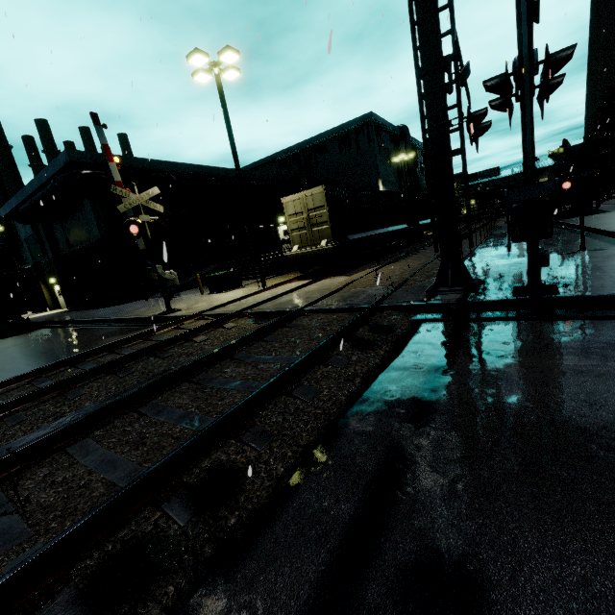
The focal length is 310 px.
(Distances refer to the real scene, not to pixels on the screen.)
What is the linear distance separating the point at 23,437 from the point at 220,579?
4492 mm

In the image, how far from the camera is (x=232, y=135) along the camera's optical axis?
44.9 ft

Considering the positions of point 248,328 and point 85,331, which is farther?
point 85,331

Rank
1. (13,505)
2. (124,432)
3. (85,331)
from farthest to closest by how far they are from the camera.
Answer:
(85,331) → (124,432) → (13,505)

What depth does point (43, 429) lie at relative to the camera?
4.73m

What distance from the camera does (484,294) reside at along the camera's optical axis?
6371mm

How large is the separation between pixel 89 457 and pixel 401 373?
394 cm

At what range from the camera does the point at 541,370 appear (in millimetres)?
3656

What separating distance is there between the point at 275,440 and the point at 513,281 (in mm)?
6609

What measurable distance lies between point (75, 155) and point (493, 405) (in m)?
27.0

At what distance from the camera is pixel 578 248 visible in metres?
11.6

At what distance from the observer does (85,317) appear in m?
18.1

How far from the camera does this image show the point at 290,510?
2396 mm

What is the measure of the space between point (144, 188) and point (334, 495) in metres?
28.7

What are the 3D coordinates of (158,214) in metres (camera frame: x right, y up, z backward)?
(-12.68, 7.87, -26.09)

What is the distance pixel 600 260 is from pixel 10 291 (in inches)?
1049

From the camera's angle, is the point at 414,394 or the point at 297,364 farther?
the point at 297,364

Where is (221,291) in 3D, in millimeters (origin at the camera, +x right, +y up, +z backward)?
(-4676, 862, -16719)

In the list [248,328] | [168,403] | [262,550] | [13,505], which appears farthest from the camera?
[248,328]

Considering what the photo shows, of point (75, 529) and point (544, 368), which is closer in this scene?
point (75, 529)

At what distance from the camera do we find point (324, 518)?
227 centimetres

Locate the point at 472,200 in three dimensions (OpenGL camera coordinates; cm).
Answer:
(3832, 2491, -7150)

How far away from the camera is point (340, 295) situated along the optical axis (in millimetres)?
9352
